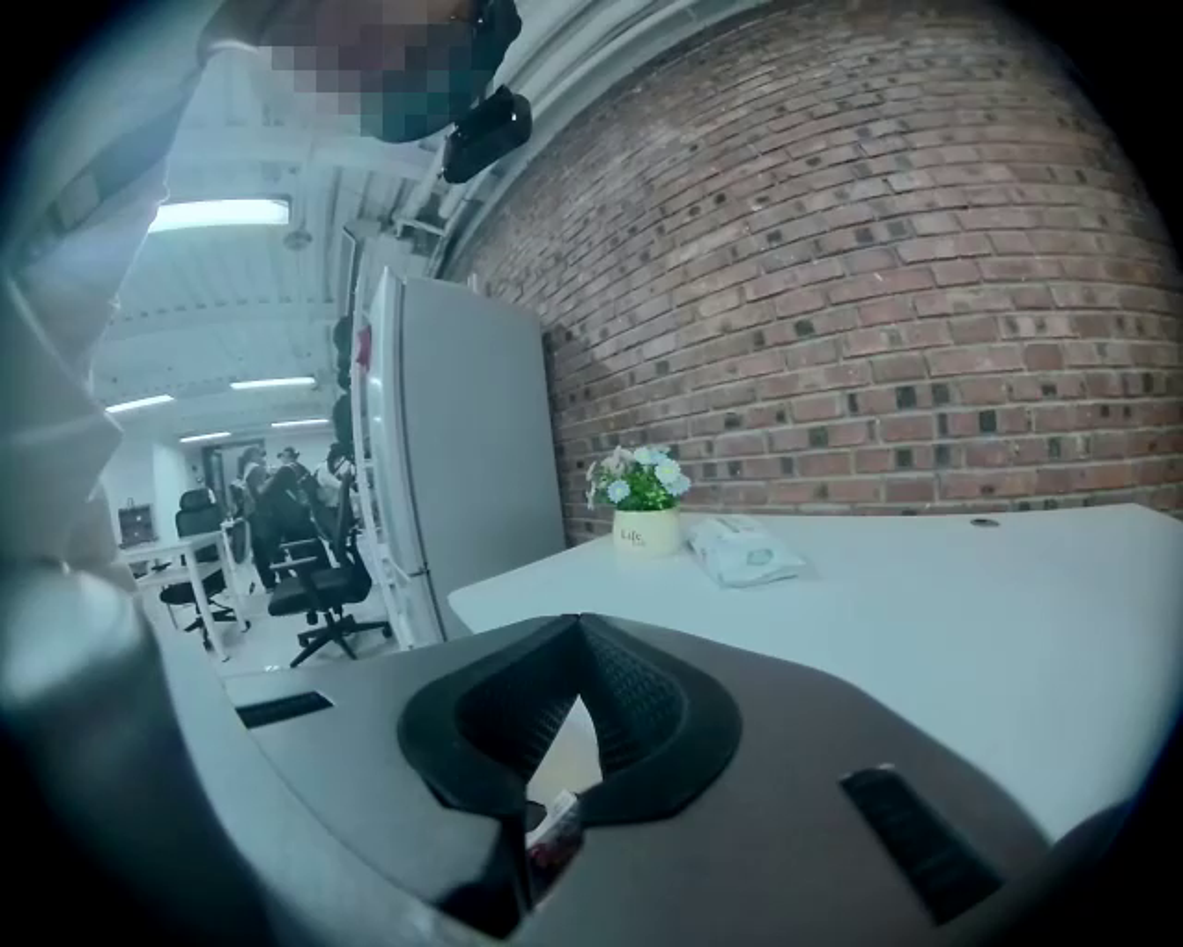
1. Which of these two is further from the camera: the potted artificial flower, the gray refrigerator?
the gray refrigerator
